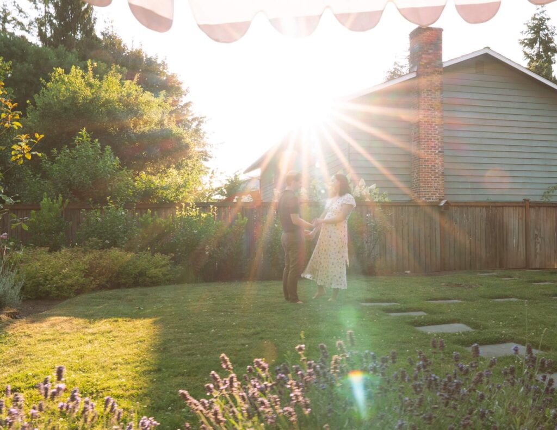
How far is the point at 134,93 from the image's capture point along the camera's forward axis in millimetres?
19812

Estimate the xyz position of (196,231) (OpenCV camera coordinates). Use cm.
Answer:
(-182, 37, 1032)

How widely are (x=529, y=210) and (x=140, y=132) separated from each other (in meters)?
15.1

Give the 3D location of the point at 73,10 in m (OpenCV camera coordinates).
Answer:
(-11.96, -11.91, 27.19)

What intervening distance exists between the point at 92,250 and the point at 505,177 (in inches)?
526

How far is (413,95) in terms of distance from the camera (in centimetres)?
1477

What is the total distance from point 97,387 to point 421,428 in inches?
91.1

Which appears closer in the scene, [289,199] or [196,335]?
[196,335]

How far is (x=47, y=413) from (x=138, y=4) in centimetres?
192

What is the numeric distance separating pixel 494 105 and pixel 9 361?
1613 centimetres

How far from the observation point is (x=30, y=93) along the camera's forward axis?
24.4 metres

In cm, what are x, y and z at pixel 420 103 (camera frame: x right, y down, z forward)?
(438, -345, 1438)

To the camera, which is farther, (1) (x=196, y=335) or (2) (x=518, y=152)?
(2) (x=518, y=152)

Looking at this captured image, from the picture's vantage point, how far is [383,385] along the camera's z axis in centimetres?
268

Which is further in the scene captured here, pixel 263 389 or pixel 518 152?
pixel 518 152

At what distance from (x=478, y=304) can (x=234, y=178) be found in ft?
70.6

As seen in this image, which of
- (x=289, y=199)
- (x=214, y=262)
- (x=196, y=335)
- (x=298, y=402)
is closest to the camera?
(x=298, y=402)

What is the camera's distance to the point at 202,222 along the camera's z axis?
10.7 metres

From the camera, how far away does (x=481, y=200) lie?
15578 mm

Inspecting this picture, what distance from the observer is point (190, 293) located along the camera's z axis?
26.6 feet

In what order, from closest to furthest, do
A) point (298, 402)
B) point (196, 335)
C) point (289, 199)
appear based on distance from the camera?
point (298, 402)
point (196, 335)
point (289, 199)

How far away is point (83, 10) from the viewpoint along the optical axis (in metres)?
26.3

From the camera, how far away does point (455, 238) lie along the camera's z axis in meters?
12.7
